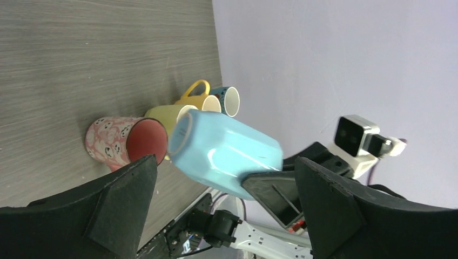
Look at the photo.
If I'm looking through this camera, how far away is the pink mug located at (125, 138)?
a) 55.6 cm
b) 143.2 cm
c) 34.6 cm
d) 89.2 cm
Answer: c)
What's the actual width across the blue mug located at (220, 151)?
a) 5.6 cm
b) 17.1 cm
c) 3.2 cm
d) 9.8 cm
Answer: d)
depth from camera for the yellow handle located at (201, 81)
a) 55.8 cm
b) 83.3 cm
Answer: a)
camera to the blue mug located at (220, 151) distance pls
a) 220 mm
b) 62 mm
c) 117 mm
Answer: a)
